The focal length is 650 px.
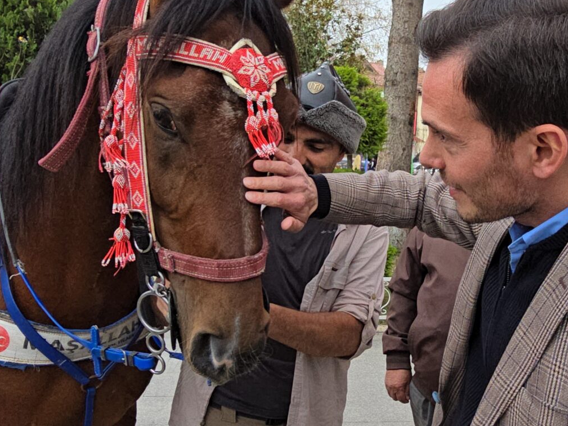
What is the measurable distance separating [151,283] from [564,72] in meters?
1.05

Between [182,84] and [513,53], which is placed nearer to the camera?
[513,53]

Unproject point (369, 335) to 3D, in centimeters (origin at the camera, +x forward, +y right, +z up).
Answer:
(193, 26, -37)

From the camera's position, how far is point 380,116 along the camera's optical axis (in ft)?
58.5

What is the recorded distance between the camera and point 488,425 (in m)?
1.10

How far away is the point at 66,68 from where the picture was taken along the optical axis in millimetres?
1679

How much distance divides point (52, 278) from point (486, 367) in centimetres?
120

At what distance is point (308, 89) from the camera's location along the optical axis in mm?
2135

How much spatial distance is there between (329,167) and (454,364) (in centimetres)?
96

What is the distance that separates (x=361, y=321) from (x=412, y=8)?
572 cm

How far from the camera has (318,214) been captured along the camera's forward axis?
1665mm

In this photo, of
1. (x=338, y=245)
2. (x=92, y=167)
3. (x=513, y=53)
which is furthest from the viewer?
(x=338, y=245)

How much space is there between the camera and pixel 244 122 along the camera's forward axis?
1350mm

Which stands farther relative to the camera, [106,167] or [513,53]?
[106,167]

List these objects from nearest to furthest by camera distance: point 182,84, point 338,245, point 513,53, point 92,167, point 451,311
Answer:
point 513,53
point 182,84
point 92,167
point 338,245
point 451,311

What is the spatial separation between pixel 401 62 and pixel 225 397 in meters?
5.75

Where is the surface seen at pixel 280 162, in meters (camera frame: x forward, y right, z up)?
(1.37, 0.00, 0.11)

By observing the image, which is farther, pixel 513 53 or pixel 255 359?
pixel 255 359

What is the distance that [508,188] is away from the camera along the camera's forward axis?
3.55ft

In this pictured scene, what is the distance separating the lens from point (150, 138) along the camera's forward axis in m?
1.41

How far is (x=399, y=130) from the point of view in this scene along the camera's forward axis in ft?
23.9

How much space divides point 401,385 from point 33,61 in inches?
76.0

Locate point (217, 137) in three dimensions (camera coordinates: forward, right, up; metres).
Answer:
(1.35, -0.13, 0.15)
